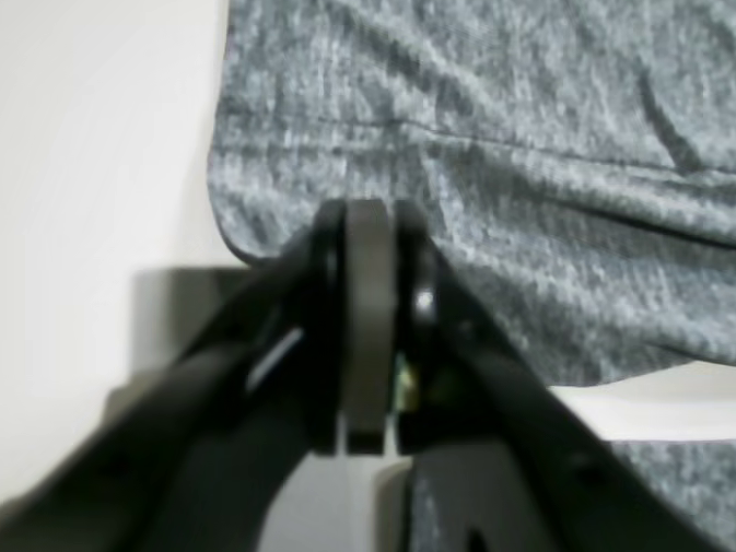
Which of the two, the cloth at (639, 159) or the point at (467, 312), is further from the camera?
Answer:
The cloth at (639, 159) is the farther one.
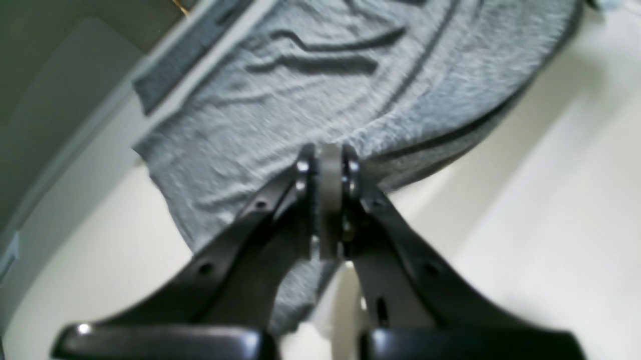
Which of the two, the fabric at (280, 115) or the point at (188, 133), is further from the camera?
Answer:
The point at (188, 133) is the farther one.
